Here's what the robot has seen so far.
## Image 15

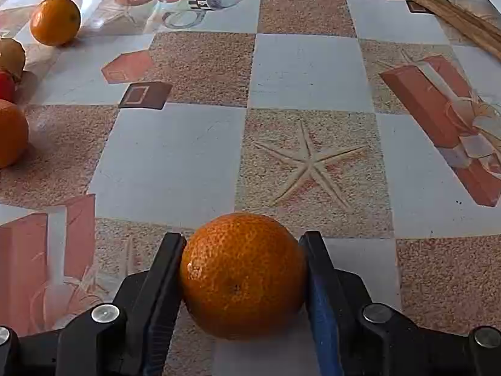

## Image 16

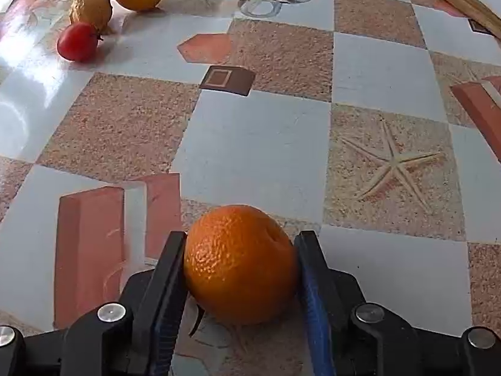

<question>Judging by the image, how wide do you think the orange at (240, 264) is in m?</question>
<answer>0.031 m</answer>
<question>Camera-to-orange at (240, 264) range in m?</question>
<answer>0.093 m</answer>
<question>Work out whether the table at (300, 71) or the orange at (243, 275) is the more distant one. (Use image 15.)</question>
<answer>the table</answer>
